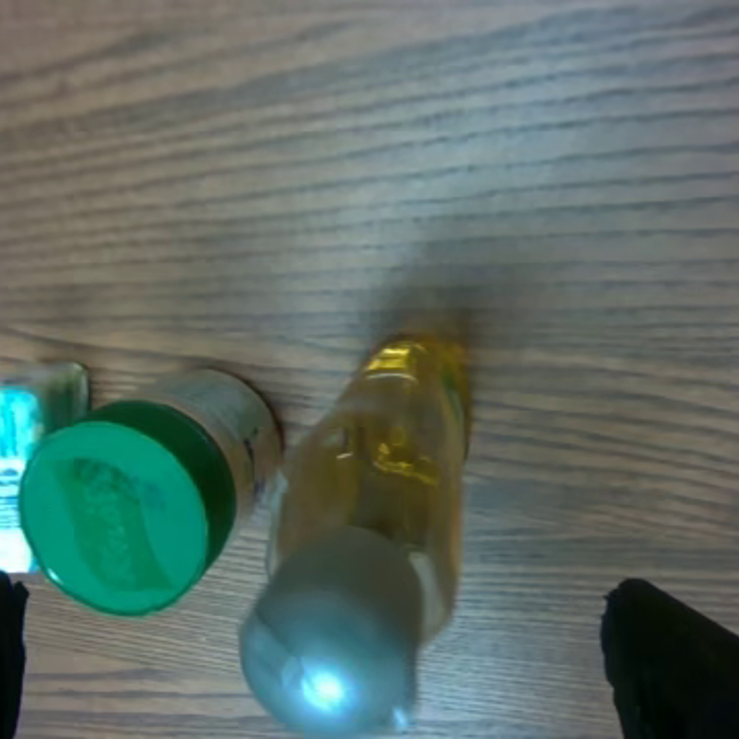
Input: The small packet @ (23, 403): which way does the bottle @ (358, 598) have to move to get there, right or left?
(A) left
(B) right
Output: A
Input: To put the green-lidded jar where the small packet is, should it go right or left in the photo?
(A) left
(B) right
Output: A
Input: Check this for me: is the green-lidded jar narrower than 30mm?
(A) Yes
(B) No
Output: B
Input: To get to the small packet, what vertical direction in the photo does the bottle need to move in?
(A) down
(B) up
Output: B
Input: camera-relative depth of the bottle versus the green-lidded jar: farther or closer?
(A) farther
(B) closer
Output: B
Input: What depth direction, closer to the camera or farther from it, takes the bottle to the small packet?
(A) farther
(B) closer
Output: A
